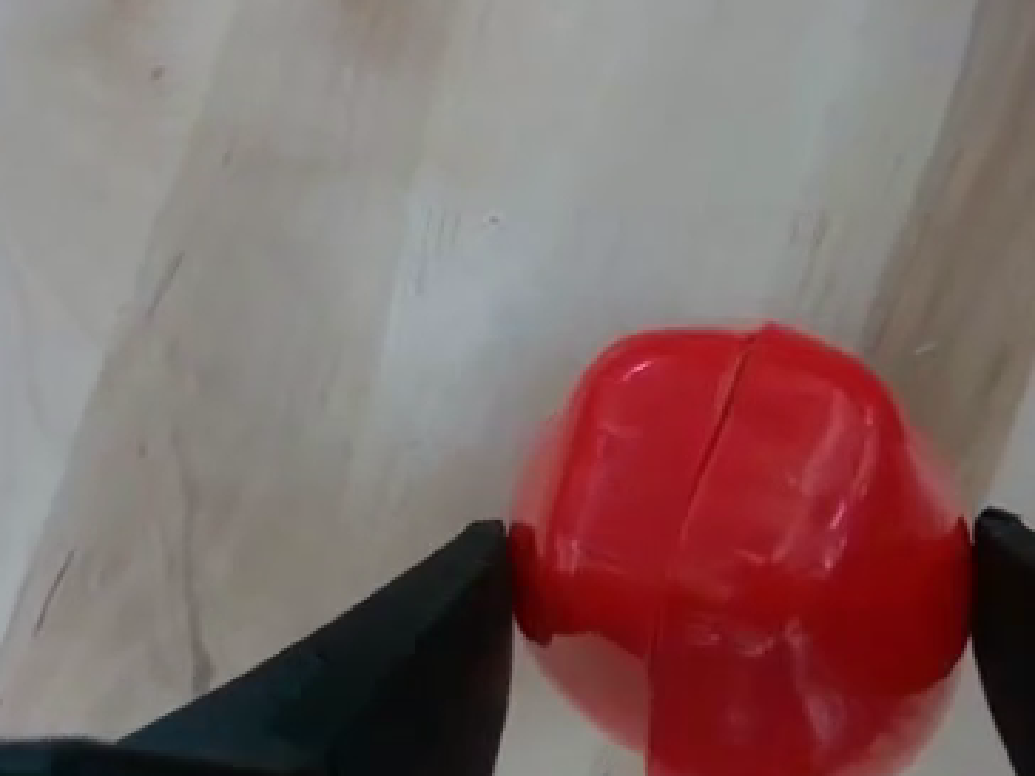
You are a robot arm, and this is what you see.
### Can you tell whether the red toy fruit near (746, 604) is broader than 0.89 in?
Yes

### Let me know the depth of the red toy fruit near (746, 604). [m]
0.083 m

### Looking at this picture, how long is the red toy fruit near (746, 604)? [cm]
5.2 cm

